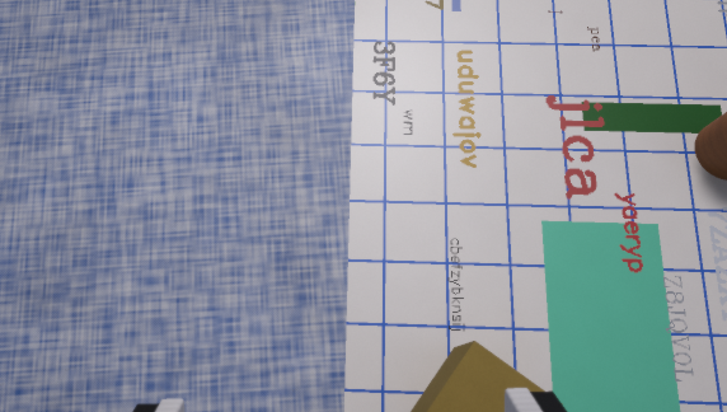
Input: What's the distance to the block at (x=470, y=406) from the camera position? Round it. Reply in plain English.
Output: The picture puts the block at (x=470, y=406) at a depth of 8 inches.
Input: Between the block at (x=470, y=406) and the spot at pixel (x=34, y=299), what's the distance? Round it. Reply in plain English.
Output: The block at (x=470, y=406) and the spot at pixel (x=34, y=299) are 7 inches apart.
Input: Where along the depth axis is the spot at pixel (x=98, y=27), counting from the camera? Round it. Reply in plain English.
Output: The spot at pixel (x=98, y=27) has a depth from the camera of 11 inches.
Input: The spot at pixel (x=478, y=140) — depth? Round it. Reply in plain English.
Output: The picture puts the spot at pixel (x=478, y=140) at a depth of 10 inches.
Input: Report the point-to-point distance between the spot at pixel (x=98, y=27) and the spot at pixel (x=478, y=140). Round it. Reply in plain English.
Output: The vector from the spot at pixel (x=98, y=27) to the spot at pixel (x=478, y=140) has a length of 7 inches.
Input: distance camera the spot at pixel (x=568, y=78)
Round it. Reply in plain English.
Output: The picture puts the spot at pixel (x=568, y=78) at a depth of 11 inches.
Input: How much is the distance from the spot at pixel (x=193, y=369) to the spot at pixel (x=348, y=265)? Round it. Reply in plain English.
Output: The actual distance between the spot at pixel (x=193, y=369) and the spot at pixel (x=348, y=265) is close to 3 inches.
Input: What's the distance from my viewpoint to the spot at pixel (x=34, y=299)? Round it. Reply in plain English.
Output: Along the camera's viewing axis, the spot at pixel (x=34, y=299) is 9 inches out.
